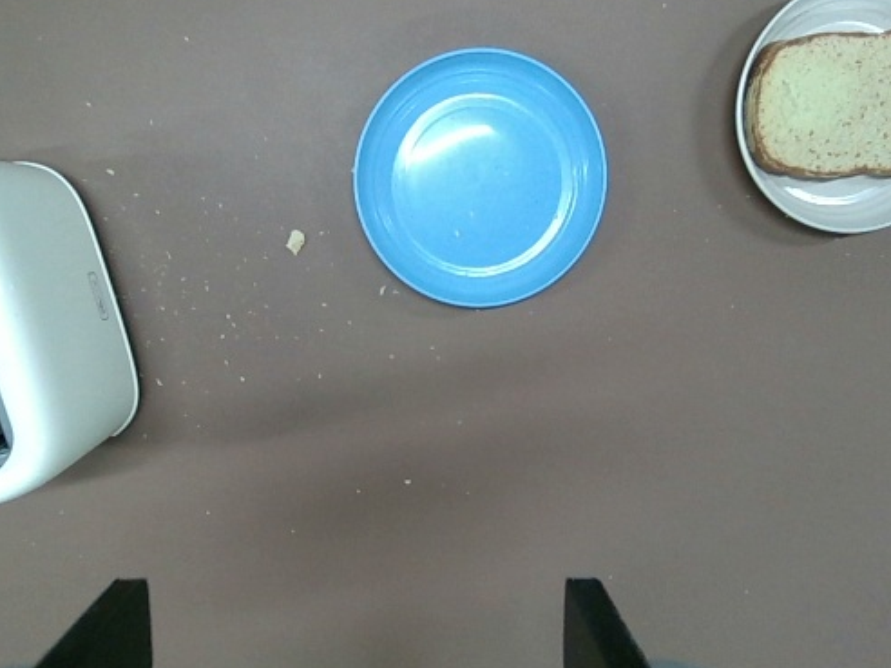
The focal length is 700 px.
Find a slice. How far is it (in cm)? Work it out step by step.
Pixel: (835, 104)
Edge pixels: (838, 33), (841, 176)
Size in the image = sqrt((841 - 838)^2 + (176 - 33)^2) = 143 px
Physical size: about 10.9 cm
Depth = focal length * physical size / size in the image = 700 * 10.9 / 143 = 53.4 cm
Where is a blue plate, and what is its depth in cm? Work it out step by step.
Pixel: (480, 167)
Edge pixels: (389, 268), (570, 87)
Size in the image = sqrt((570 - 389)^2 + (268 - 87)^2) = 256 px
Physical size: about 19.8 cm
Depth = focal length * physical size / size in the image = 700 * 19.8 / 256 = 54.1 cm
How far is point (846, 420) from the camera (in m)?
0.611
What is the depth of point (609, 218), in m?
0.580
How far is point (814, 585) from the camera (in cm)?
63.4
